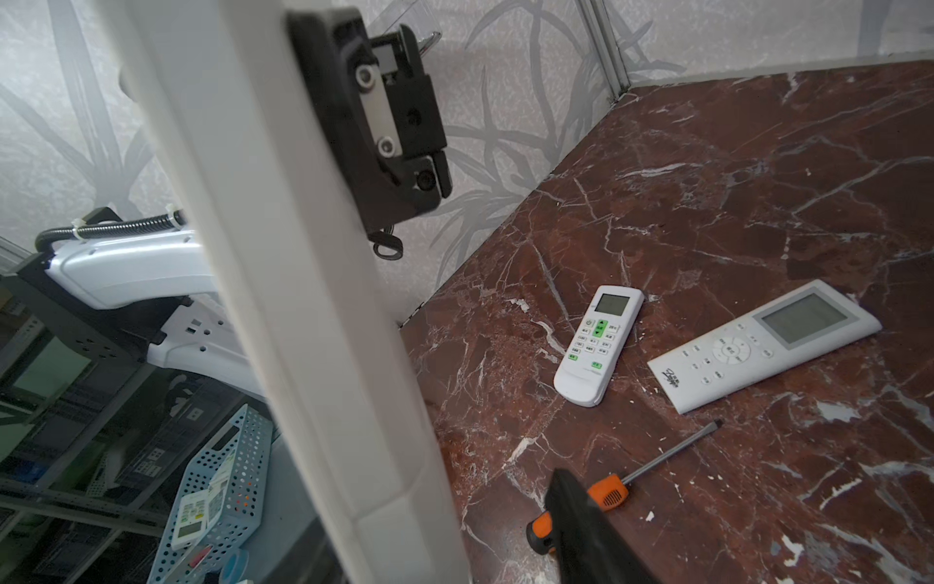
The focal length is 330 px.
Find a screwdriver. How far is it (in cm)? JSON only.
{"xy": [608, 491], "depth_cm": 29.4}
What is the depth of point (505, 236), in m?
0.669
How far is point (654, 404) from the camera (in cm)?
33.0
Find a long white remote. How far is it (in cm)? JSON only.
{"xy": [588, 363], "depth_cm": 37.9}
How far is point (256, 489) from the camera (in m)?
0.665
